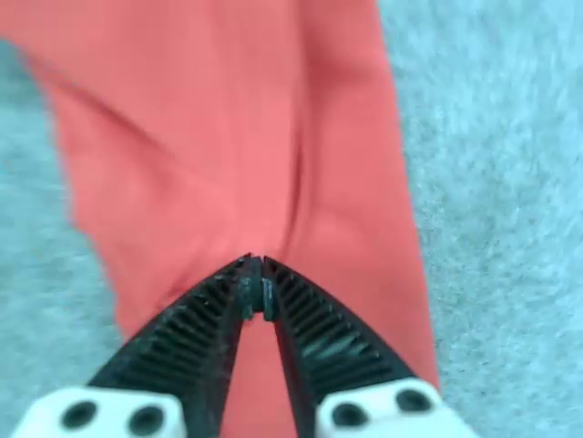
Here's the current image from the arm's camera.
- Along the viewing direction, how far away is the surface at (234, 131)?
1: 5.7 inches
2: 1.7 inches
3: 3.1 inches
- 1
- Along the viewing direction, how far away is the surface at (84, 228)?
1: 2.9 inches
2: 6.2 inches
- 2
- Along the viewing direction, how far away is the surface at (467, 273)?
1: 4.3 inches
2: 6.9 inches
3: 2.7 inches
- 2
- Along the viewing direction, how far away is the surface at (319, 290)?
1: 4.5 inches
2: 2.5 inches
- 1
- Along the viewing direction, how far away is the surface at (131, 321)?
1: 6.8 inches
2: 4.1 inches
- 1
- Along the viewing direction, how far away is the surface at (536, 159)?
1: 23.9 inches
2: 6.1 inches
3: 12.1 inches
4: 3.1 inches
- 2
- How far does the camera sit from the surface at (316, 374)?
1: 3.4 inches
2: 1.6 inches
- 1
